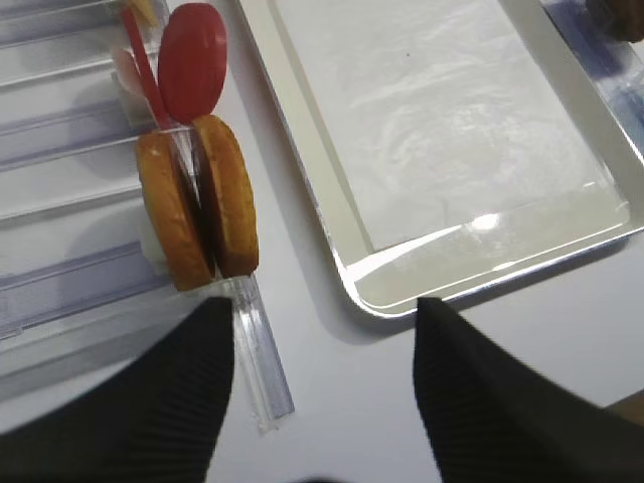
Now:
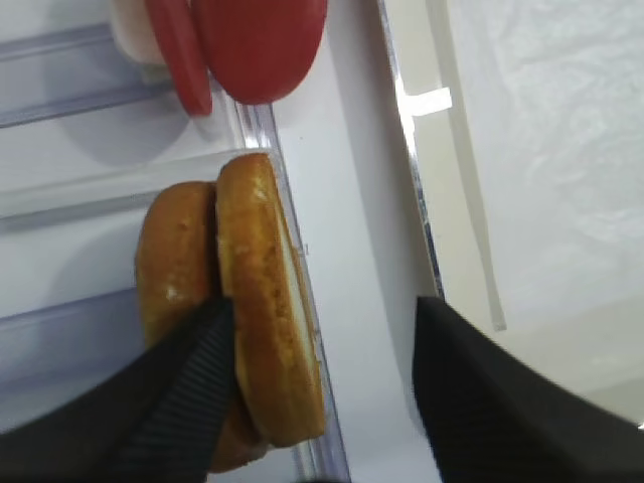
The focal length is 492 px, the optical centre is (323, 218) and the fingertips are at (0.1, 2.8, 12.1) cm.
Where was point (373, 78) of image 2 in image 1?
[267, 108]
